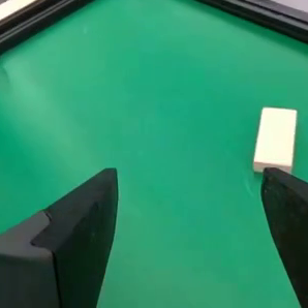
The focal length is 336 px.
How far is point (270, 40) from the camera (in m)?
0.382
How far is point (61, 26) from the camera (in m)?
0.511
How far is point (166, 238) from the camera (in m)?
0.259
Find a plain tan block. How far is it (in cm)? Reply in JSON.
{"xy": [277, 138], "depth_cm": 27.8}
